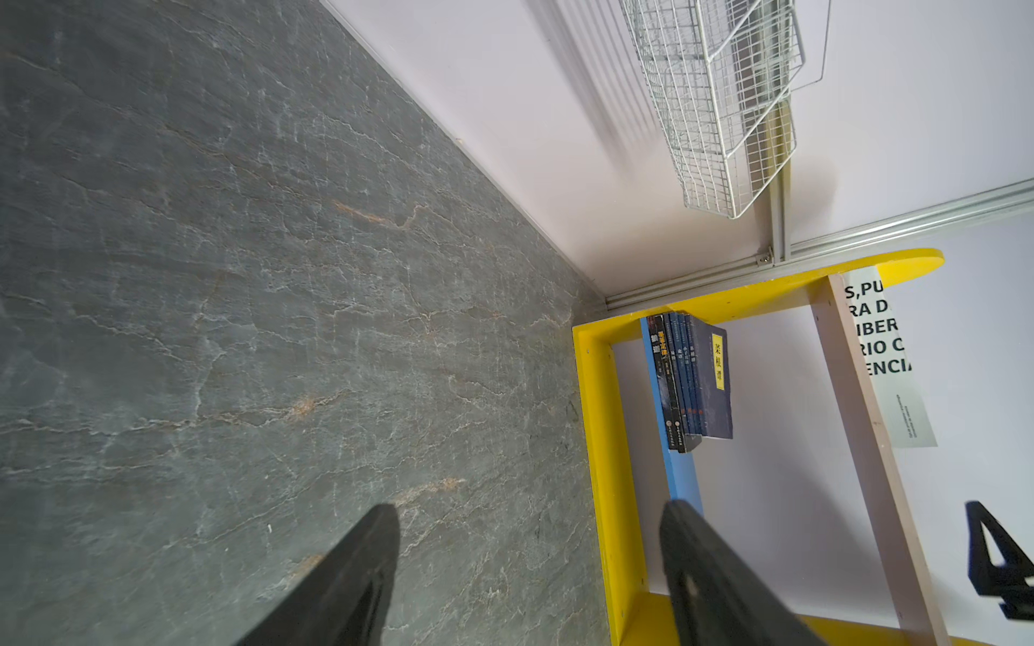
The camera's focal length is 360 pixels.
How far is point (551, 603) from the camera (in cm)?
47.3
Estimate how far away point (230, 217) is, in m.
0.255
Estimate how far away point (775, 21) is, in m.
0.382
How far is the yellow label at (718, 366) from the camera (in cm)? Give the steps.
Actual span ≈ 9.1 cm
Endpoints: (716, 334), (720, 389)
Span in pixels = √((720 − 716)² + (389 − 334)²) = 55 px
Depth = focal length × actual span ÷ span in pixels = 360 × 9.1 ÷ 55 = 59.6 cm
